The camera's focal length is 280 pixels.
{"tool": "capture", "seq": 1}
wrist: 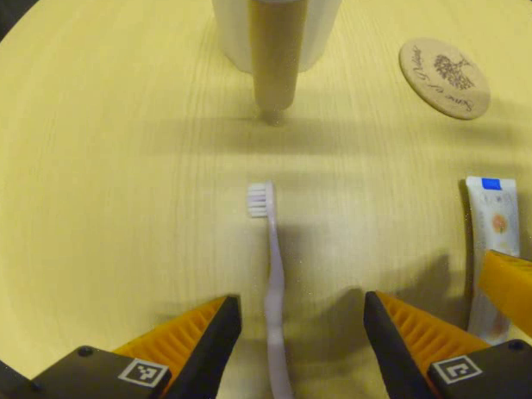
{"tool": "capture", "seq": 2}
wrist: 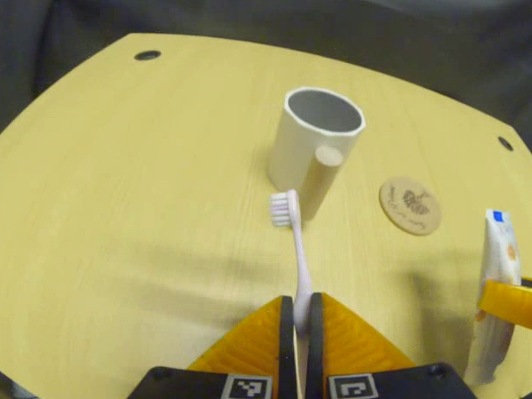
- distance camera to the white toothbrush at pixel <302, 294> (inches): 5.3
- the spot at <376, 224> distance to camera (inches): 10.6
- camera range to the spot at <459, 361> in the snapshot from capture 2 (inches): 7.0
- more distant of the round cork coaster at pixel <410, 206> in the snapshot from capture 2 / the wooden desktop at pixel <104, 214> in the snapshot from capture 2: round cork coaster
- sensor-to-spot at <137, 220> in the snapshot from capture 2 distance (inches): 9.2
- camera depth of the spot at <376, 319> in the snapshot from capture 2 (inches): 8.2
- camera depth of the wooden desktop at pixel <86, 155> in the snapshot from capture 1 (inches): 6.2
